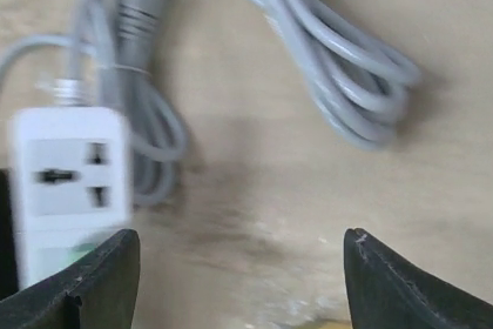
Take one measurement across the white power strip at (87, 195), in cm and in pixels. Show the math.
Actual size ~ 5.2 cm
Edges: (12, 198), (132, 194)
Apparent size = sqrt((132 - 12)**2 + (198 - 194)**2) = 120 px
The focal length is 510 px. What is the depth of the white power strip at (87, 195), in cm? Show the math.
Depth = focal length * actual size / apparent size = 510 * 5.2 / 120 = 22.1 cm
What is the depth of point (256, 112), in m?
0.283
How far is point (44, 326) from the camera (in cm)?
8.0
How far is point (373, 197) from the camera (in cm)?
25.1
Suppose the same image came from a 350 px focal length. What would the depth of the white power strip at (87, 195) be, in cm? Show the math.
Depth = focal length * actual size / apparent size = 350 * 5.2 / 120 = 15.2 cm
